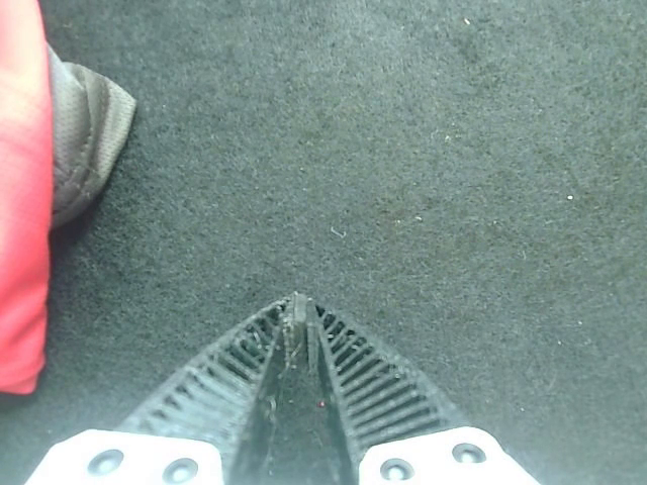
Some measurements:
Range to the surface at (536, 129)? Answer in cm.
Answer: 16.2 centimetres
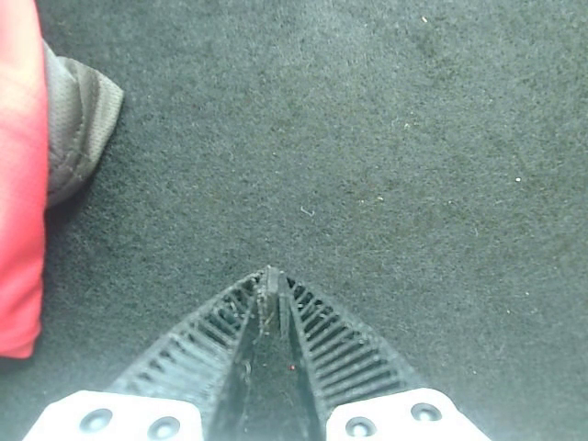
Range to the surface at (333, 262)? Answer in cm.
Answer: 15.1 centimetres
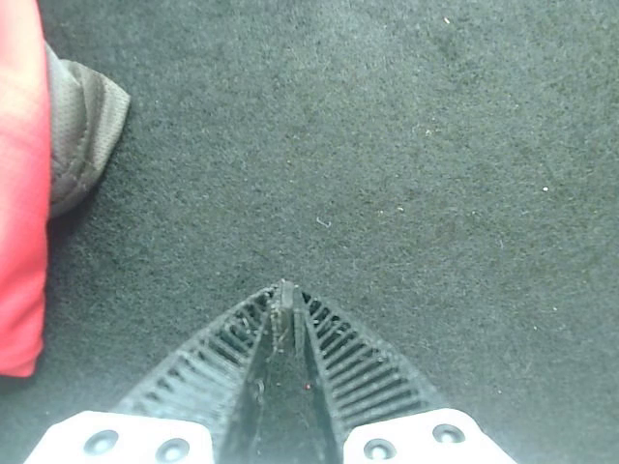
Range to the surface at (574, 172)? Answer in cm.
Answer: 16.2 centimetres
